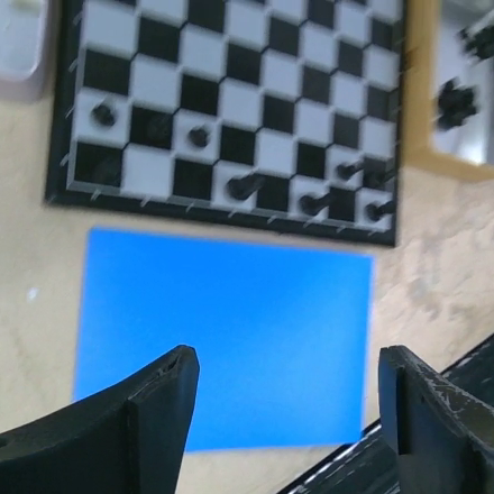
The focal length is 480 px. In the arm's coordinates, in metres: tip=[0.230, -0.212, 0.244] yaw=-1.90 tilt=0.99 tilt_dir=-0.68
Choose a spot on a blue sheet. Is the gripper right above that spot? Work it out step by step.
Blue sheet: at (261, 303)
Where the gripper would land: (159, 327)
Error right in the image ~ 0.076 m
Error up in the image ~ 0.018 m
Image right, in the arm's axes = (cos(yaw), sin(yaw)) = (cos(-1.90), sin(-1.90)) = (-0.323, -0.946)
Image up, in the arm's axes = (-sin(yaw), cos(yaw)) = (0.946, -0.323)
Move = error right * image right + error up * image up = 0.076 * (-0.323, -0.946) + 0.018 * (0.946, -0.323) = (-0.008, -0.078) m
Goal = tip + move = (0.230, -0.212) + (-0.008, -0.078) = (0.222, -0.290) m
Length of the move = sqrt((-0.008)**2 + (-0.078)**2) = 0.078 m
Lined up (within 0.02 m)? 0.078 >= 0.02, so no
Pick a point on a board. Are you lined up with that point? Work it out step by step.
Board: at (227, 100)
Where the gripper would land: (159, 327)
Error right in the image ~ 0.041 m
Error up in the image ~ 0.169 m
Image right, in the arm's axes = (cos(yaw), sin(yaw)) = (cos(-1.90), sin(-1.90)) = (-0.323, -0.946)
Image up, in the arm's axes = (-sin(yaw), cos(yaw)) = (0.946, -0.323)
Move = error right * image right + error up * image up = 0.041 * (-0.323, -0.946) + 0.169 * (0.946, -0.323) = (0.147, -0.093) m
Goal = tip + move = (0.230, -0.212) + (0.147, -0.093) = (0.377, -0.305) m
Length of the move = sqrt(0.147**2 + (-0.093)**2) = 0.174 m
Lined up (within 0.02 m)? 0.174 >= 0.02, so no
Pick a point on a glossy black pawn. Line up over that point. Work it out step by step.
Glossy black pawn: at (247, 184)
Where the gripper would land: (159, 327)
Error right in the image ~ 0.058 m
Error up in the image ~ 0.106 m
Image right, in the arm's axes = (cos(yaw), sin(yaw)) = (cos(-1.90), sin(-1.90)) = (-0.323, -0.946)
Image up, in the arm's axes = (-sin(yaw), cos(yaw)) = (0.946, -0.323)
Move = error right * image right + error up * image up = 0.058 * (-0.323, -0.946) + 0.106 * (0.946, -0.323) = (0.082, -0.089) m
Goal = tip + move = (0.230, -0.212) + (0.082, -0.089) = (0.312, -0.301) m
Length of the move = sqrt(0.082**2 + (-0.089)**2) = 0.121 m
Lined up before moving (within 0.02 m)? 0.121 >= 0.02, so no
